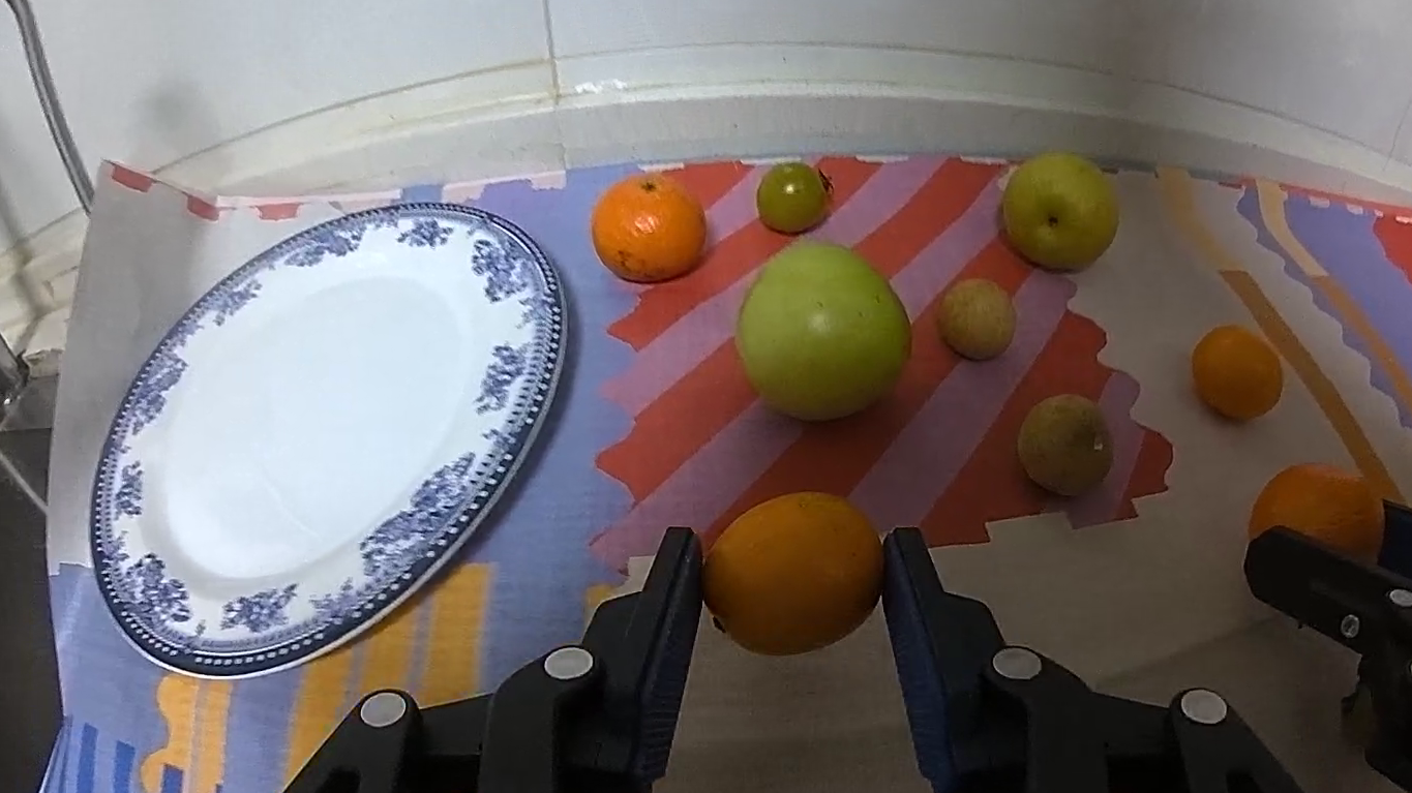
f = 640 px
What's the distance from my viewpoint to the tangerine @ (650, 225)? Report lengths in inches. -> approximately 8.5 in
Find a patterned mat and give the pixel. -> (1044, 340)
big green apple visible? Return a boolean. -> true
Give a pixel on a smooth yellow-orange orange, and its distance along the optical axis in inches. -> (795, 573), 4.2 in
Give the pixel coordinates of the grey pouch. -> This photo doesn't show any grey pouch.
